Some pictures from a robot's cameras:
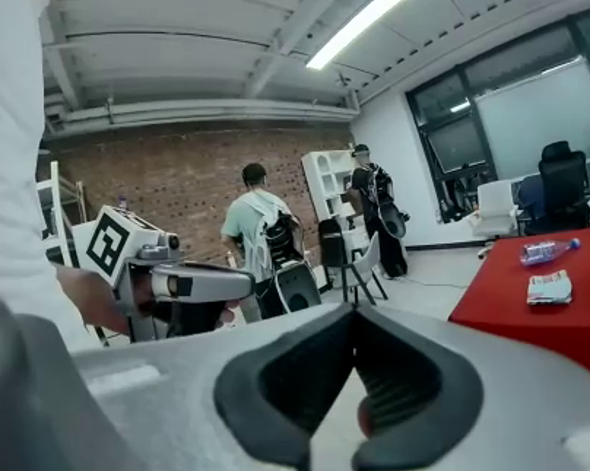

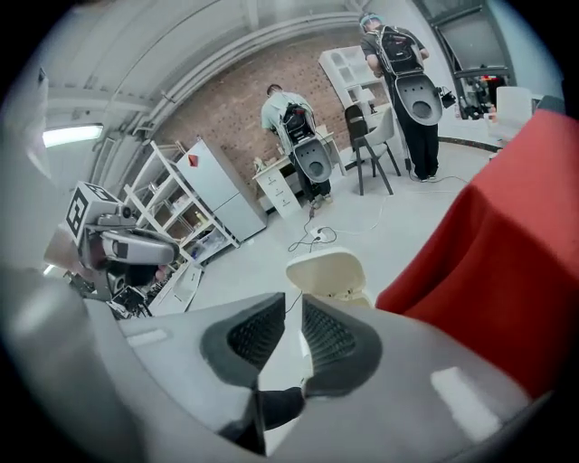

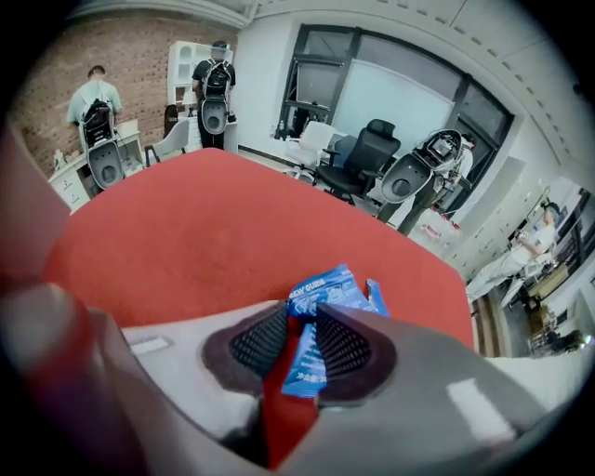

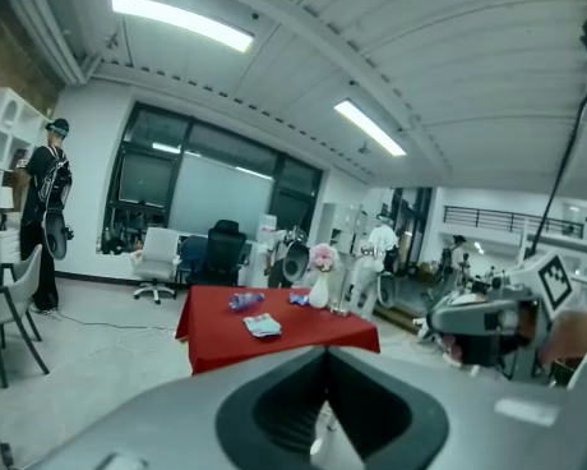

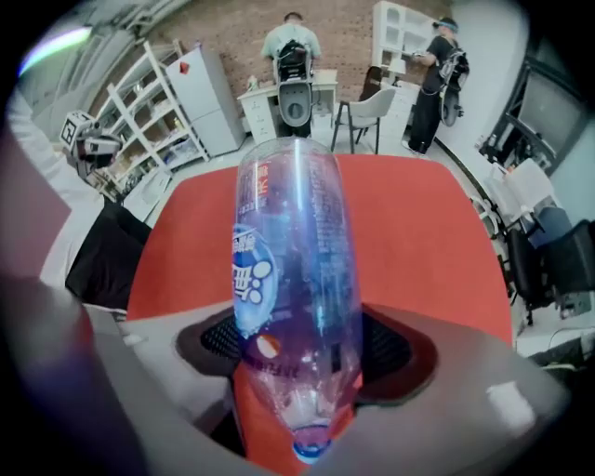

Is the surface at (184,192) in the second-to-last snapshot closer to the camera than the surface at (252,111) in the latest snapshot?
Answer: No.
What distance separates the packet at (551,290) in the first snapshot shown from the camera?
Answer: 1.0 feet.
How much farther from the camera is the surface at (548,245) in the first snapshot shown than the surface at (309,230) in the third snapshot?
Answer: 0.6 feet.
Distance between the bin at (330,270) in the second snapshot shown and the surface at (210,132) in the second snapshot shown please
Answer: 8.5 feet.
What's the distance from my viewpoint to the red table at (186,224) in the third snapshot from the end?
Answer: 0.5 feet.
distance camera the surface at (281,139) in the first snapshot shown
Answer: 9.7 feet.
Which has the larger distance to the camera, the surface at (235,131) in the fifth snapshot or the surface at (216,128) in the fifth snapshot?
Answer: The surface at (235,131) in the fifth snapshot.
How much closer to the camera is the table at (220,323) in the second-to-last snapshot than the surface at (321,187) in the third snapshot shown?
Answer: 4.6 feet.
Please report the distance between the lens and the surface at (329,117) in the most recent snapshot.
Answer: 5.3 feet.
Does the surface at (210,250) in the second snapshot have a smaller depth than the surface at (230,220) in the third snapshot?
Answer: No.
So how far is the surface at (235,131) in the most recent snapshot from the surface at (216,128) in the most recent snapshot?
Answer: 1.0 feet.
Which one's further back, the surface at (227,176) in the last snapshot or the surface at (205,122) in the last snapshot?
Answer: The surface at (205,122) in the last snapshot.
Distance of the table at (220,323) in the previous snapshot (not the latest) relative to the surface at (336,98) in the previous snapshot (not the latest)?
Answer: 8.9 feet.
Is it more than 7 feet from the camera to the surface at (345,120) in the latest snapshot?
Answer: No.
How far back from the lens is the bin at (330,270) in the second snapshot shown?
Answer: 1.0 feet.
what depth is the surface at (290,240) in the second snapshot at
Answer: 5.0 feet.
